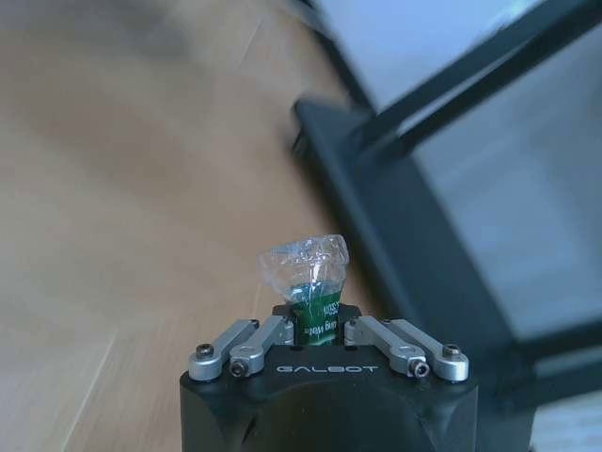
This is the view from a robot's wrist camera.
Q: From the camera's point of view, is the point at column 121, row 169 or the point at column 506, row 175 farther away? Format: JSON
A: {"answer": "point at column 506, row 175"}
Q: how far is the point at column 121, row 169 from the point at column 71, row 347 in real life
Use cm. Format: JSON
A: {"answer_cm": 18.2}
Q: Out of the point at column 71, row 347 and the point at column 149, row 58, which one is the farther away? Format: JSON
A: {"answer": "point at column 149, row 58"}
